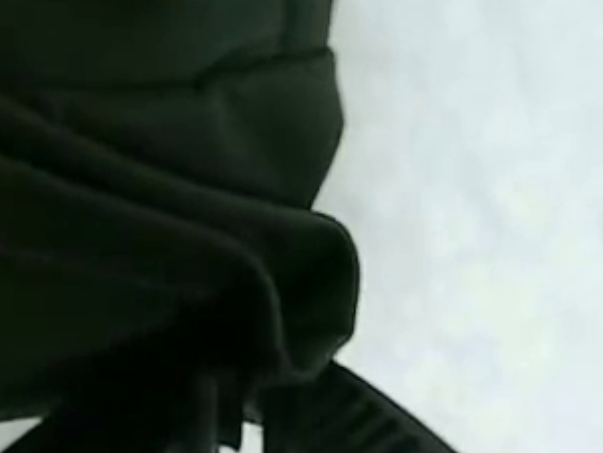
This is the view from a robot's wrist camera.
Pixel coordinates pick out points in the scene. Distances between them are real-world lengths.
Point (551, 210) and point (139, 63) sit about 61 millimeters from each other.
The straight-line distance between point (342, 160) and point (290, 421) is 36 millimeters.
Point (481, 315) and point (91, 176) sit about 61 millimeters from each other.
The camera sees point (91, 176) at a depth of 115 millimeters.
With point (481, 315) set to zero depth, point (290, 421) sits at -21 millimeters.
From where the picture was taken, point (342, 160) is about 126 millimeters away.
